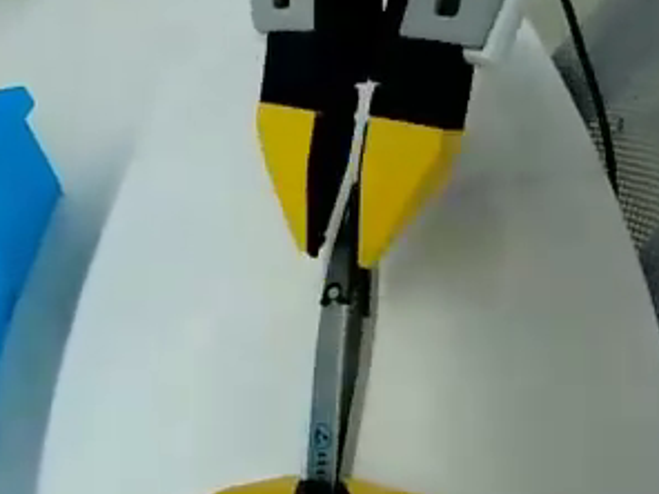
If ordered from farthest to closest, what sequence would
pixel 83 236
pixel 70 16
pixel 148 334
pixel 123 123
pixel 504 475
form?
pixel 70 16, pixel 123 123, pixel 83 236, pixel 148 334, pixel 504 475

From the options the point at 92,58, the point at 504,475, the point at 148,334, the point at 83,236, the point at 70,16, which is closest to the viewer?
the point at 504,475

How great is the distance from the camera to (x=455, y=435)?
13.0 cm

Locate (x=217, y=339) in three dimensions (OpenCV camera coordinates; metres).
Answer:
(-0.037, 0.030, 0.148)

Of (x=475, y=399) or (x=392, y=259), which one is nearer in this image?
(x=475, y=399)

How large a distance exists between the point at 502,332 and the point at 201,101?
0.170m

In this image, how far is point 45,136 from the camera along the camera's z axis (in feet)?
0.678

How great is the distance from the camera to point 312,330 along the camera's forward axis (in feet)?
0.491

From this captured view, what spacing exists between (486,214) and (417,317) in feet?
0.174

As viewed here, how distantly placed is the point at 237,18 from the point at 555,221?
215 mm

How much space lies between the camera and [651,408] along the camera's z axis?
0.130 meters

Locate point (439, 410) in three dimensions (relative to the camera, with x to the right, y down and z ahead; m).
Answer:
(0.034, 0.050, 0.134)

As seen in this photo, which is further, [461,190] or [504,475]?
[461,190]

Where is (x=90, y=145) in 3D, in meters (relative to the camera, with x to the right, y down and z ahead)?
(-0.114, -0.049, 0.201)

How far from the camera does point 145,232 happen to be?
0.172 metres

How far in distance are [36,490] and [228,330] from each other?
8.8cm

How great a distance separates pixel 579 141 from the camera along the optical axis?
0.201m

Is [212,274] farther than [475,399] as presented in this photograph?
Yes

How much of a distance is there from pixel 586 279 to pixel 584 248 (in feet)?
0.047

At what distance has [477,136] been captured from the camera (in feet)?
0.656

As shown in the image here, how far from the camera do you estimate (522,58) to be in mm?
238

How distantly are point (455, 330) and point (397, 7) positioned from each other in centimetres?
10.0

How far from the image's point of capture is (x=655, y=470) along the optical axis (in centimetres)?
11.7
